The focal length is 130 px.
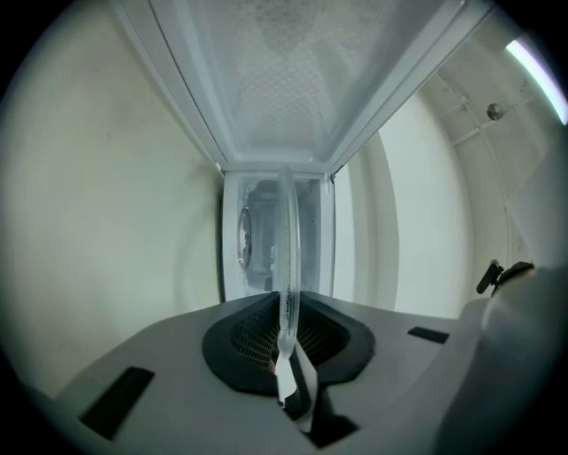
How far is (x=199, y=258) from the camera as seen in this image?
205mm

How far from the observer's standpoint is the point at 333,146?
0.612 ft

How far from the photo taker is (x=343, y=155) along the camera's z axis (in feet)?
0.664

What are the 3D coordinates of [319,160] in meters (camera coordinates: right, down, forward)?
(0.062, -0.123, 0.227)

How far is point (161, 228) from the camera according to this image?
119mm

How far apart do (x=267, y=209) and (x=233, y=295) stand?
35.3 cm

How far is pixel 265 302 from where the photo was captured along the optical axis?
0.091 meters

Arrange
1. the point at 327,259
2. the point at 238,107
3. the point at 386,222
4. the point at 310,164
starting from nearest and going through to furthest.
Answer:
1. the point at 238,107
2. the point at 310,164
3. the point at 327,259
4. the point at 386,222

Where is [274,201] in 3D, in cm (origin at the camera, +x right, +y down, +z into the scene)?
(-4.3, -10.6, 53.9)

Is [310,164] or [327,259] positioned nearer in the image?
[310,164]

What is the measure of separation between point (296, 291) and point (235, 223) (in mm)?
211

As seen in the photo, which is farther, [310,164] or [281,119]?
[310,164]

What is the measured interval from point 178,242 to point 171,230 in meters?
0.021

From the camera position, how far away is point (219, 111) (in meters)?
0.121

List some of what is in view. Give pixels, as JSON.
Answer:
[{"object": "clear glass turntable plate", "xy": [287, 249]}]

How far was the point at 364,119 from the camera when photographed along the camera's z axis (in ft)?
0.409

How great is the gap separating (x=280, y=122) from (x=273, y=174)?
0.428ft

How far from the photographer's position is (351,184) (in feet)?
2.355
